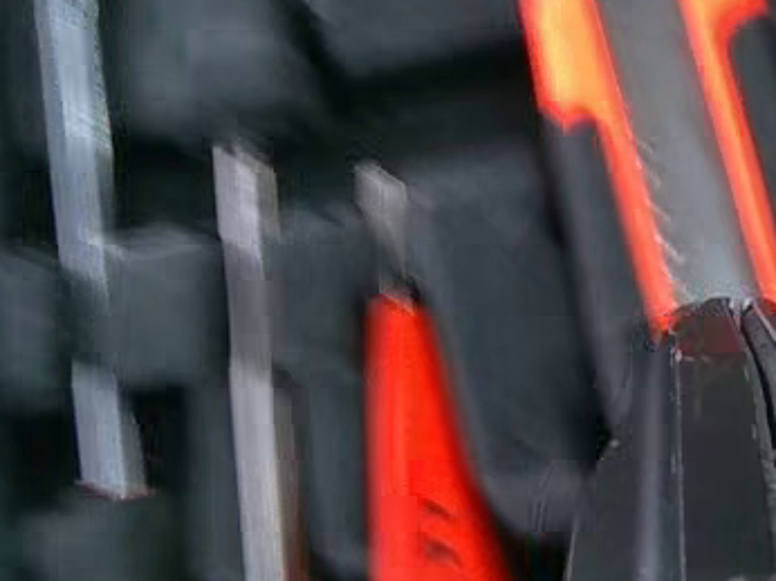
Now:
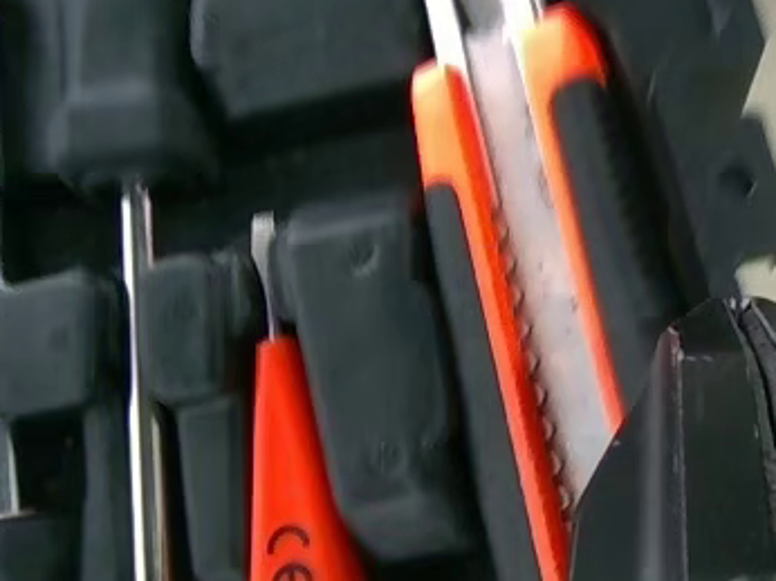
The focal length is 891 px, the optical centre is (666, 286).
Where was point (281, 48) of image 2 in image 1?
out of view
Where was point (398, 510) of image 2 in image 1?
[538, 485]
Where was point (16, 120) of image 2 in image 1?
[121, 77]
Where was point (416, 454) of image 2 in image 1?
[556, 426]
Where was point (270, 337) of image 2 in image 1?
[398, 303]
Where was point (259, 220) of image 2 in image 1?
[377, 181]
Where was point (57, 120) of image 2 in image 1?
[164, 75]
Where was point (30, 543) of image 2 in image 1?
[150, 518]
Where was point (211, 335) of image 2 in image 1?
[334, 300]
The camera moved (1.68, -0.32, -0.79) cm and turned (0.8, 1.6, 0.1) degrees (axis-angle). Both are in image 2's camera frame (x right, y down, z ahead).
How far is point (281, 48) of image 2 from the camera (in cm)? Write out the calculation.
Same point in image 1: out of view, so can't triangulate
Depth by eye: about 13.8 cm
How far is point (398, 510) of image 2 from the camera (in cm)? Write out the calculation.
Same point in image 1: (538, 485)
Lens distortion: small
Corrected for the turn = (538, 485) rotated by (-0.8, -1.6, -0.1) degrees = (512, 499)
Shift in x = 512 - 398 = 114 px
Pixels from centre = 512 - 666 = -154 px
Depth = (focal length * move right - pixels from centre * move ahead) / shift = (891 * 1.68 - (-154) * (-0.79)) / 114 = (1496.88 - 121.66) / 114 = 1375.22 / 114 = 12.1 cm
